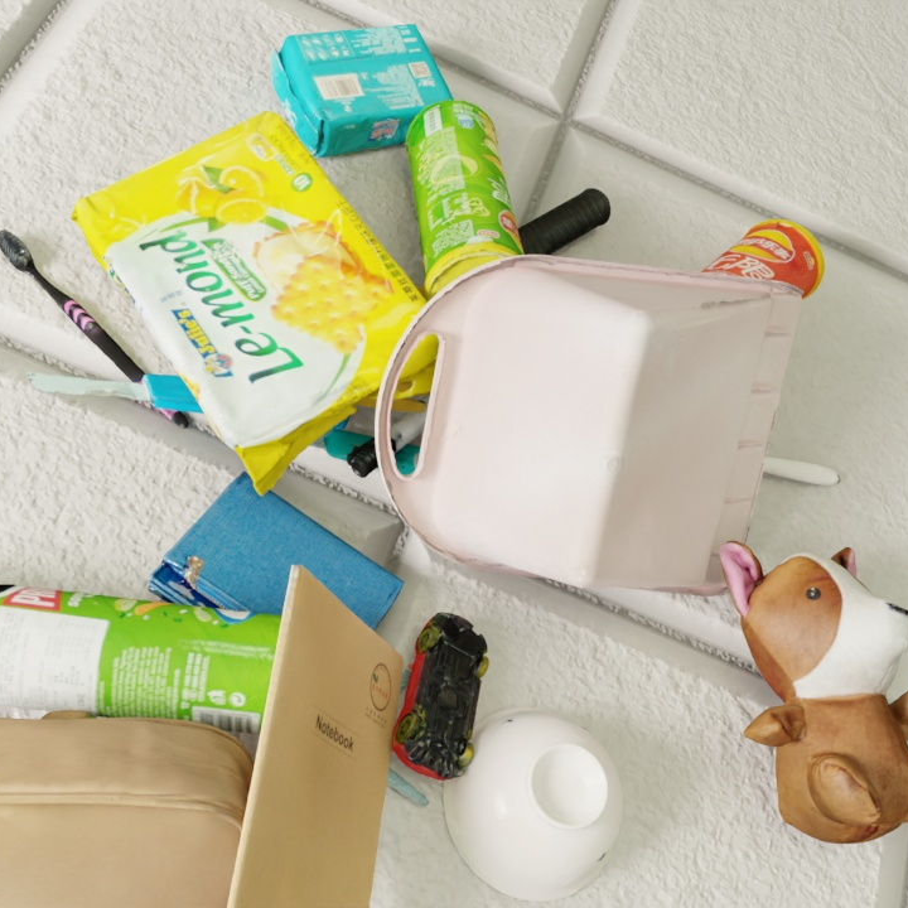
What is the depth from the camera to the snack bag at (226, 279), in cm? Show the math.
Edges: (168, 157), (350, 415)
Real size across the line of sight ≈ 20.6 cm
Apparent size = √((350 − 168)² + (415 − 157)²) = 316 px
Focal length ≈ 1160 px
Distance = focal length × real size / apparent size = 1160 × 20.6 / 316 = 75.6 cm
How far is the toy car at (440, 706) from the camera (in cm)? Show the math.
Edges: (455, 614), (427, 777)
Real size across the line of sight ≈ 10.3 cm
Apparent size = √((455 − 427)² + (777 − 614)²) = 165 px
Distance = focal length × real size / apparent size = 1160 × 10.3 / 165 = 72.4 cm
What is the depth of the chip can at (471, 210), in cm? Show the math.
Edges: (436, 103), (473, 269)
Real size across the line of sight ≈ 12.1 cm
Apparent size = √((473 − 436)² + (269 − 103)²) = 170 px
Distance = focal length × real size / apparent size = 1160 × 12.1 / 170 = 82.6 cm
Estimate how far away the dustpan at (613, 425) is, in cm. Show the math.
Edges: (376, 425), (773, 425)
Real size across the line of sight ≈ 25.8 cm
Apparent size = 773 − 376 = 397 px
Distance = focal length × real size / apparent size = 1160 × 25.8 / 397 = 75.4 cm
